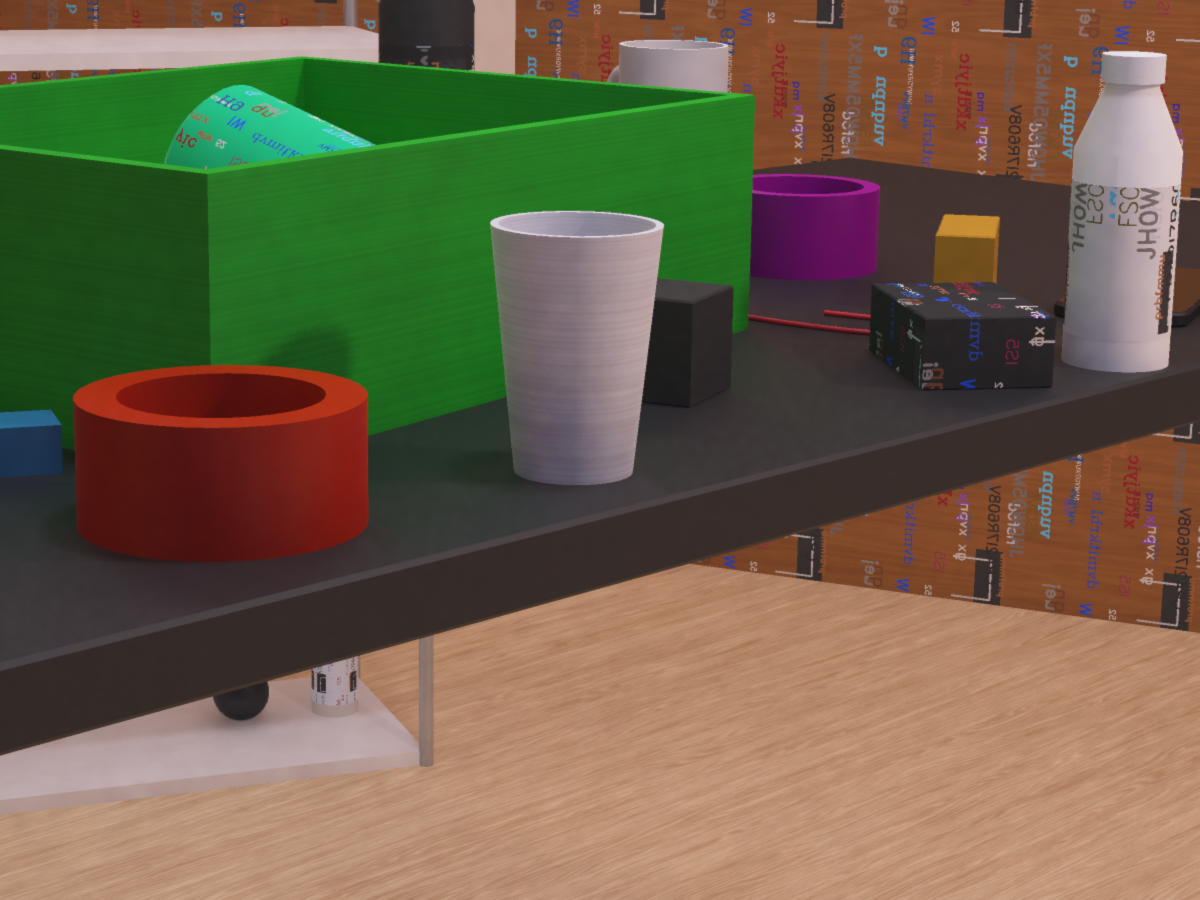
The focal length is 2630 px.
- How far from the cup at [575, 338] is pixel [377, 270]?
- 0.4 feet
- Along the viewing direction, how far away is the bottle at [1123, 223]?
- 4.1 feet
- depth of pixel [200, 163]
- 4.1 feet
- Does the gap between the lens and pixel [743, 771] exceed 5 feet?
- yep
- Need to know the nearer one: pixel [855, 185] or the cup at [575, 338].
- the cup at [575, 338]
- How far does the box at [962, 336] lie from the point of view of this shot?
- 4.0 feet
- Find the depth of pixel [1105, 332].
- 4.1 feet
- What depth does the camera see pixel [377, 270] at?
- 3.6 feet
